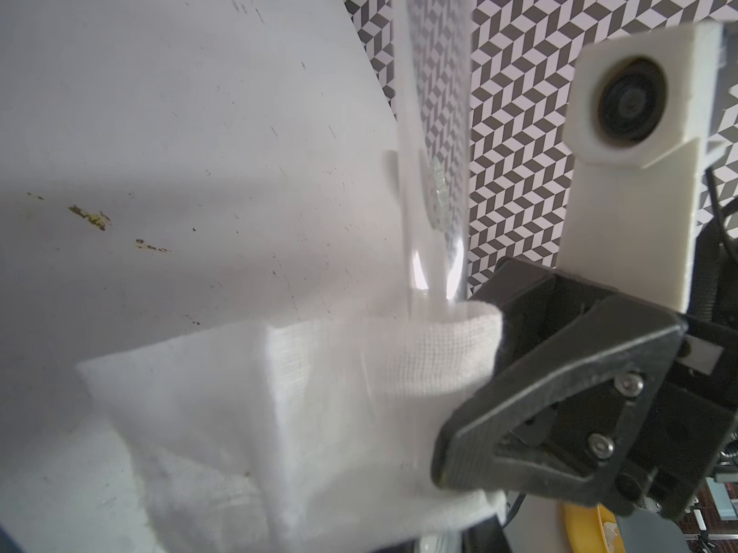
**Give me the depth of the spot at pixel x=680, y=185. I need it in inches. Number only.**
3.2

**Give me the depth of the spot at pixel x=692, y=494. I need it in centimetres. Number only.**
7.9

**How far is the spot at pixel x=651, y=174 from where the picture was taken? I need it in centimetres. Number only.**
8.7

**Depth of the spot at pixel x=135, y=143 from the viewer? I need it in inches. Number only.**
8.7

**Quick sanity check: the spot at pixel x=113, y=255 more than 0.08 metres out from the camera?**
yes

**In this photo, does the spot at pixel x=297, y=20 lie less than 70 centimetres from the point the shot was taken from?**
yes

